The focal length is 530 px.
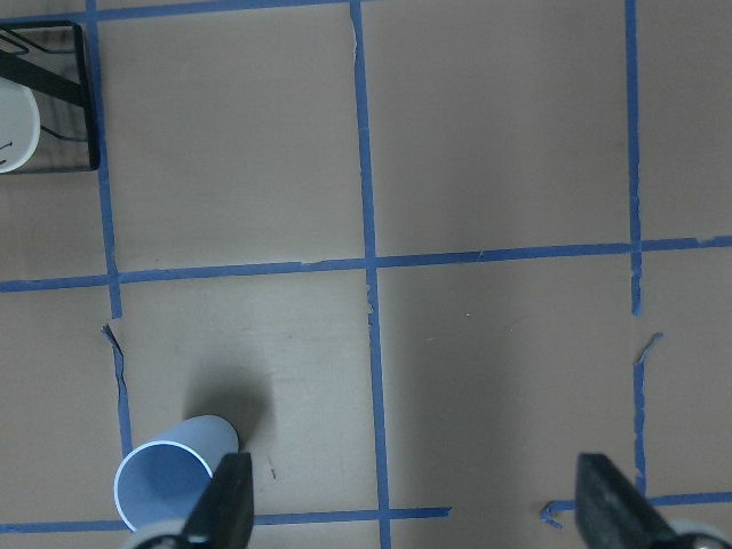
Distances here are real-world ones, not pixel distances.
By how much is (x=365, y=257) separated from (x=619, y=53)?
0.290 m

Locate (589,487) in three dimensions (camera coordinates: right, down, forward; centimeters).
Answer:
(5.7, 5.4, 13.6)

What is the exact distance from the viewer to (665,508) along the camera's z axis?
1.620 ft

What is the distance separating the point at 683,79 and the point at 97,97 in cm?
52.8

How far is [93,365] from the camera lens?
502mm

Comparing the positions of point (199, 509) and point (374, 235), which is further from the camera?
point (374, 235)

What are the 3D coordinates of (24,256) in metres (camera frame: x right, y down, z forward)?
(-0.323, -0.019, 0.496)

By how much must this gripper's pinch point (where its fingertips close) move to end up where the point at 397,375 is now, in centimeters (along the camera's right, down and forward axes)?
(1.4, 3.5, 33.4)

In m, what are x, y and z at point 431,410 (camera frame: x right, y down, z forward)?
(0.058, 0.125, 0.495)

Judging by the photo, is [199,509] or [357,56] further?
[357,56]

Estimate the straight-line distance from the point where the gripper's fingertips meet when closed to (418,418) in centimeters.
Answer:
34.6

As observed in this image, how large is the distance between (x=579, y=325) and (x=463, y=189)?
0.537ft

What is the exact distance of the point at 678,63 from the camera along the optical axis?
469 mm

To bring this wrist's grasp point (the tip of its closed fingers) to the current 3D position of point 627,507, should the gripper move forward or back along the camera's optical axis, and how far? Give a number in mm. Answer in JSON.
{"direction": "back", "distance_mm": 43}

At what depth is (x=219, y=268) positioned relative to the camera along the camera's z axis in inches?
19.39

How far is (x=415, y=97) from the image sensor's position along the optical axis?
1.568ft

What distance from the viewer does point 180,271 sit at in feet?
1.621

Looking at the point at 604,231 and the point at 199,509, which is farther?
the point at 604,231

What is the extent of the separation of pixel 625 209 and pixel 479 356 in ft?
0.611

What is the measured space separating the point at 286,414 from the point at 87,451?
0.196 metres

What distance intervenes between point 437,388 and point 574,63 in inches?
12.52

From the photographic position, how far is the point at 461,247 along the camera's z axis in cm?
48.6

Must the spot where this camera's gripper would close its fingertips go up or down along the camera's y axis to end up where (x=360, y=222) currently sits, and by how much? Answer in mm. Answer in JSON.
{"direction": "up", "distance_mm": 107}

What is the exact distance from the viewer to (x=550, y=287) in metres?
0.485

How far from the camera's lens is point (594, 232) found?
0.481 metres
